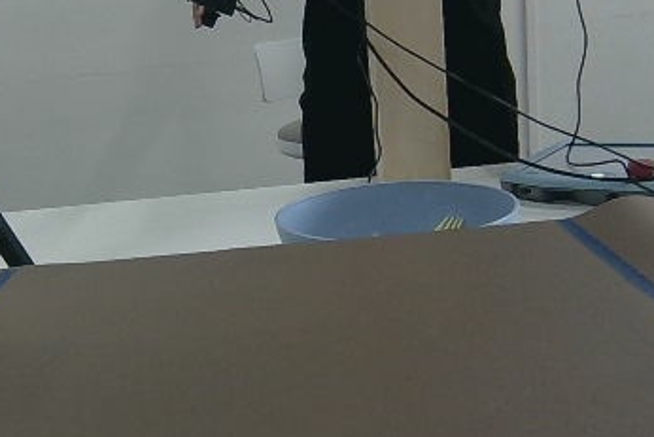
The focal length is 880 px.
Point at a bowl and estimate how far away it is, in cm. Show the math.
Position in the image: (382, 209)
Opposite edges: (276, 219), (513, 196)
Apparent size = √((513 − 276)² + (219 − 196)²) = 238 px
True size ≈ 19.7 cm
Depth = focal length × true size / apparent size = 880 × 19.7 / 238 = 72.8 cm
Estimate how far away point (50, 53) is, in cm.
242.6
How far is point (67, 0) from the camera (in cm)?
239.0
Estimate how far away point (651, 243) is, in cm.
54.3
